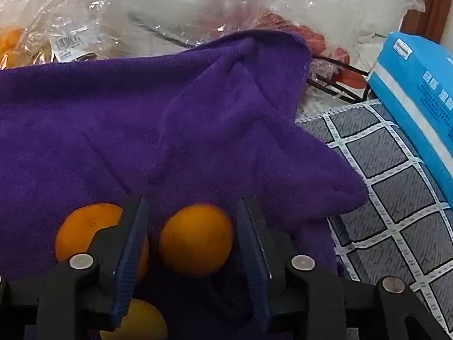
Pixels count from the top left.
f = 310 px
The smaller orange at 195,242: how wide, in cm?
3.1 centimetres
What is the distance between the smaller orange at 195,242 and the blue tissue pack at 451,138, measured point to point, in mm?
178 millimetres
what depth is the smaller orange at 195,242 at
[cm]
12.0 centimetres
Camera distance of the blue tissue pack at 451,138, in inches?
5.9 inches
